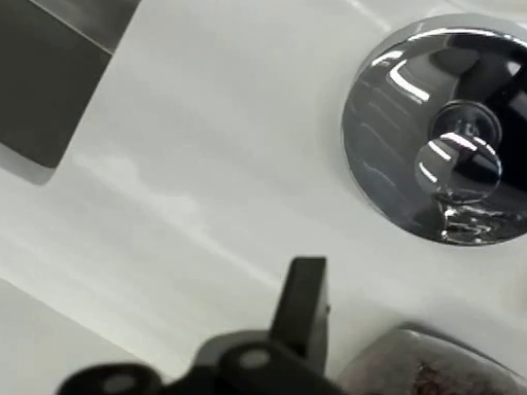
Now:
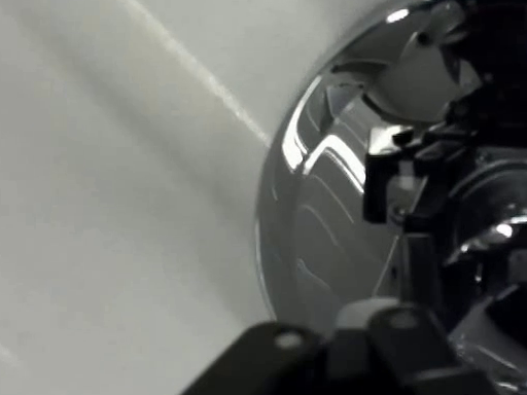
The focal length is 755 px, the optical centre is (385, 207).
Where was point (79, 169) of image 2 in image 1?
[282, 131]
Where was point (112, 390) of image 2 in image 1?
[312, 232]
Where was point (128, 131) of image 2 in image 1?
[301, 112]
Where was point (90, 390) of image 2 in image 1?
[301, 233]
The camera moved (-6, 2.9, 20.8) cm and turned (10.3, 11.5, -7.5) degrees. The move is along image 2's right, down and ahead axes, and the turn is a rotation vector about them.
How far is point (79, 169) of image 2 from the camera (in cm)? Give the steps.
Match in image 1: (282, 131)
Lens distortion: small
Corrected for the turn = (282, 131) rotated by (-10.3, -11.5, 7.5) degrees = (124, 243)
Disparity in y = 243 − 169 = 74 px
Pixels from centre = 243 − 207 = 36 px
Depth = (focal length × move down − pixels from centre × move ahead) ÷ disparity = (755 × 2.9 − 36 × 20.8) ÷ 74 = (2189.5 − 748.8) ÷ 74 = 1440.7 ÷ 74 = 19.5 cm
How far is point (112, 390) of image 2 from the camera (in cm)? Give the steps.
Match in image 1: (312, 232)
Lens distortion: small
Corrected for the turn = (312, 232) rotated by (-10.3, -11.5, 7.5) degrees = (138, 353)
Disparity in y = 353 − 390 = -37 px
Pixels from centre = 353 − 207 = 146 px
Depth = (focal length × move down − pixels from centre × move ahead) ÷ disparity = (755 × 2.9 − 146 × 20.8) ÷ (-37) = (2189.5 − 3036.8) ÷ (-37) = -847.3 ÷ (-37) = 22.9 cm
